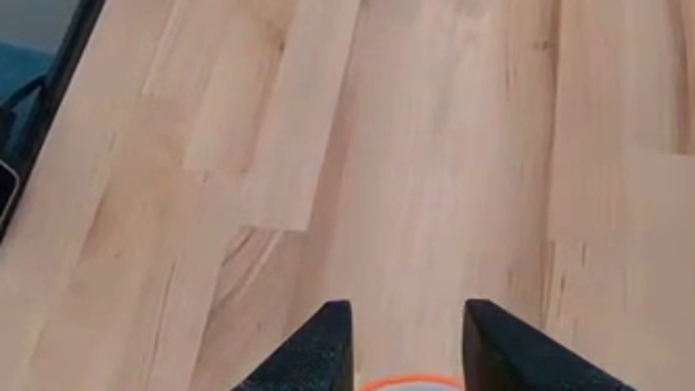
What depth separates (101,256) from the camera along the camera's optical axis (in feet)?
1.357

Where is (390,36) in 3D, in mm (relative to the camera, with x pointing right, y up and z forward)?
(30, 109, 469)

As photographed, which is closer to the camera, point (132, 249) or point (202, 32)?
point (132, 249)

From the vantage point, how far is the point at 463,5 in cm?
47.4

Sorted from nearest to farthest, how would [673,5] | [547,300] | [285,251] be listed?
1. [547,300]
2. [285,251]
3. [673,5]

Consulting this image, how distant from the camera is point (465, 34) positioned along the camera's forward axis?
0.462 meters

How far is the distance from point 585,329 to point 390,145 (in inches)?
6.26

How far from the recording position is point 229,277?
398 millimetres

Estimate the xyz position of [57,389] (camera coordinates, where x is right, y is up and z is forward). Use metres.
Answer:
(-0.163, -0.110, 0.377)

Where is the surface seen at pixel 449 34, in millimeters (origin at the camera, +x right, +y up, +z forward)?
(69, 110, 463)

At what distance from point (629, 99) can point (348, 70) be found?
0.181 m

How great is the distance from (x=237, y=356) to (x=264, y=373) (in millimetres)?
309

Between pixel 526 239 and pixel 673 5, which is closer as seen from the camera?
pixel 526 239

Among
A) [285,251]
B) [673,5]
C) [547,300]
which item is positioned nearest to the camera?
[547,300]

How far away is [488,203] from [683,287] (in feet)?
0.376

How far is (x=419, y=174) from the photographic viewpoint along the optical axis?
0.415m

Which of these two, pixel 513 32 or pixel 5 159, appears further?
pixel 513 32

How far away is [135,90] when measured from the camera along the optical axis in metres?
0.472

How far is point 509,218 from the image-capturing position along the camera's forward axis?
394 millimetres

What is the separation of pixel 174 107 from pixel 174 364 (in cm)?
17.7

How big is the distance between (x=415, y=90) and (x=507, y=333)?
1.198 ft

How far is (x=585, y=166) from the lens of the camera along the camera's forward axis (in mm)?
405

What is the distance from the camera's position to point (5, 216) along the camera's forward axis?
1.390 ft
